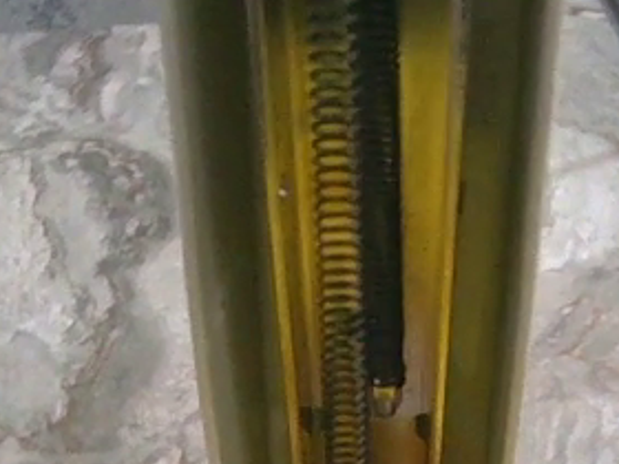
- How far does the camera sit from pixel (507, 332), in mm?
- Pixel (507, 332) sits about 70 mm away.
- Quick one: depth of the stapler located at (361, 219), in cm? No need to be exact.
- 7 cm.
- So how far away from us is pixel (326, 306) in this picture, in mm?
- Depth: 72 mm.
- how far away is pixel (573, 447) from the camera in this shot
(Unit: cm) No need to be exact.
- The camera is 36 cm from pixel (573, 447).
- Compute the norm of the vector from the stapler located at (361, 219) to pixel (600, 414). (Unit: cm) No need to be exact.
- I get 33 cm.
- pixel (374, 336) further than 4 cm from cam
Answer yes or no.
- yes
